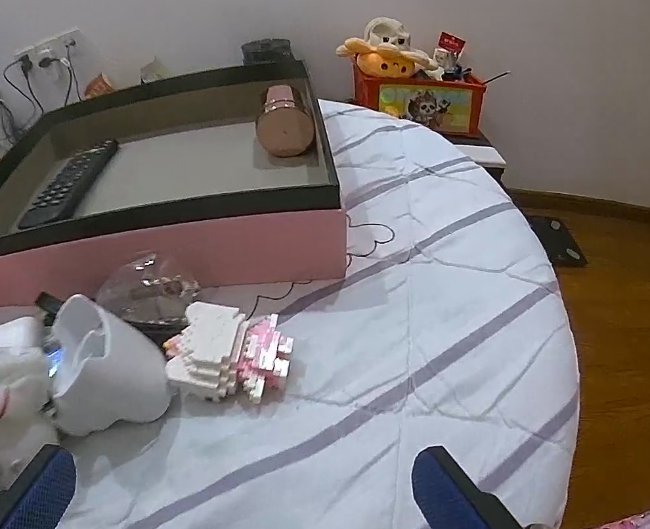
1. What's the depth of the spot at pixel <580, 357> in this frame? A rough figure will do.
about 101 centimetres
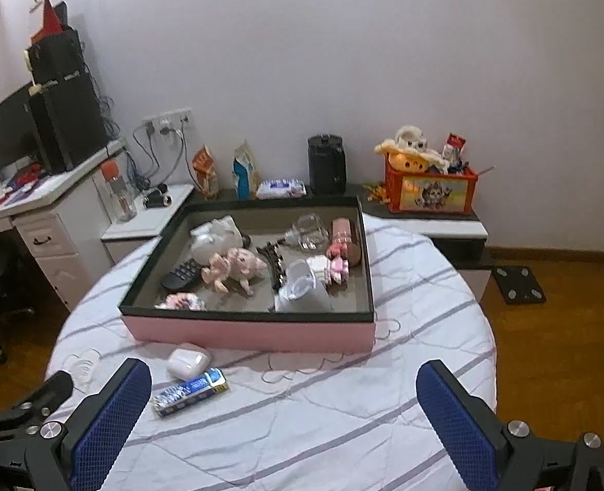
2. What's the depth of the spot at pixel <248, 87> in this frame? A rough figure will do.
about 111 centimetres
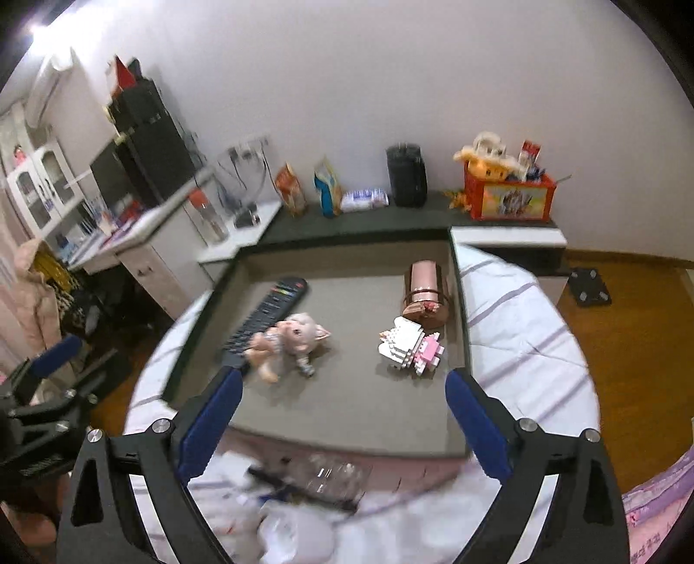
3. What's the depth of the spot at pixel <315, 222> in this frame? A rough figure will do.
about 105 centimetres
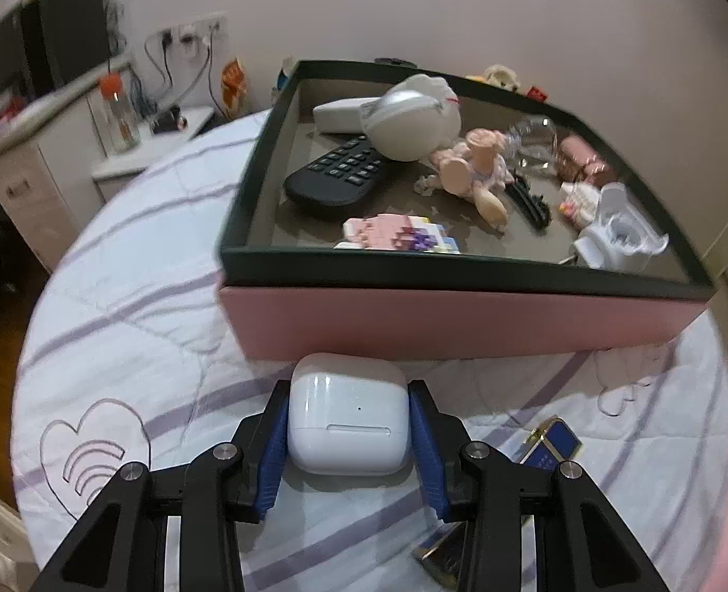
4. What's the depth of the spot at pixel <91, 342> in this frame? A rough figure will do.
about 11 centimetres
